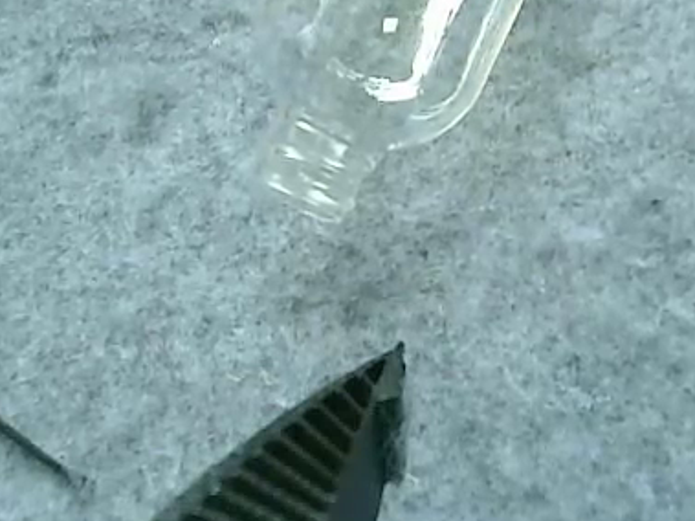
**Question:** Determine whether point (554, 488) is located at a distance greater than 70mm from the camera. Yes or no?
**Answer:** yes

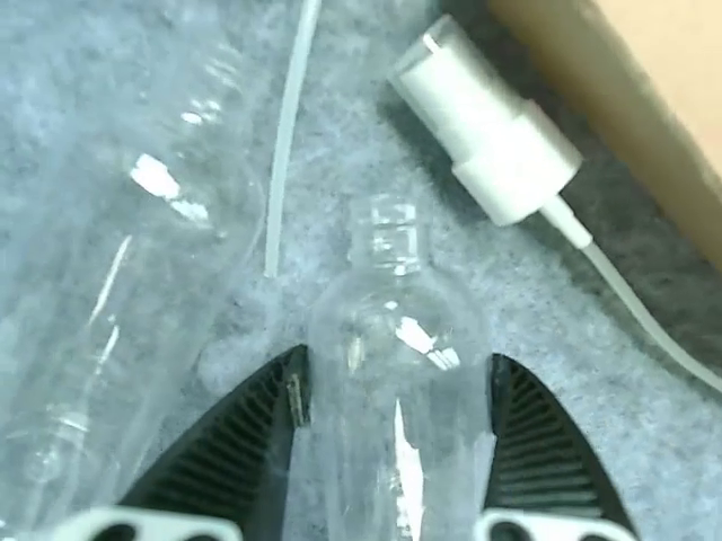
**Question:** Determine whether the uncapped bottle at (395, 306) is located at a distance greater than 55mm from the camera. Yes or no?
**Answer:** yes

